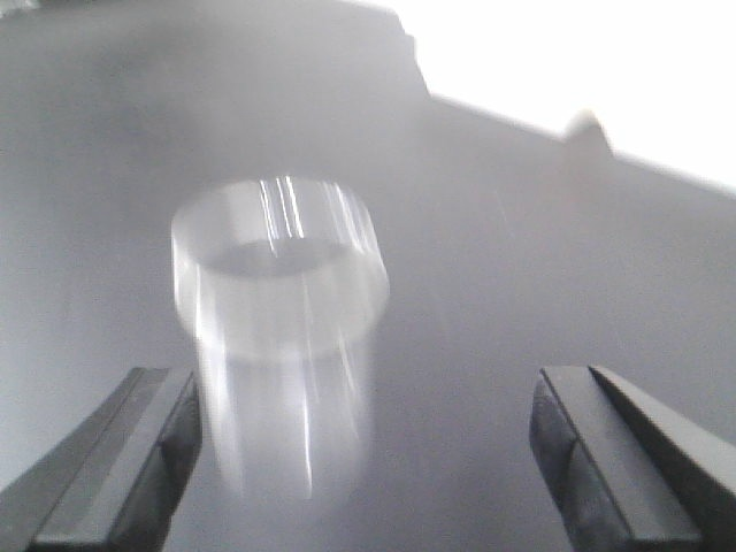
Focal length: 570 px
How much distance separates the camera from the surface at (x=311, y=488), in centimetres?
18.0 centimetres
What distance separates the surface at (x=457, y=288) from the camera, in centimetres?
26.2 centimetres
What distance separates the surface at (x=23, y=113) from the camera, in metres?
0.444 metres
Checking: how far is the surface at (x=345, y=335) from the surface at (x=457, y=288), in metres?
0.060 metres
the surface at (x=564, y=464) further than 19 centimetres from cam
no
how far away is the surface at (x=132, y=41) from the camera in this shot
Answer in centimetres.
61.1 centimetres
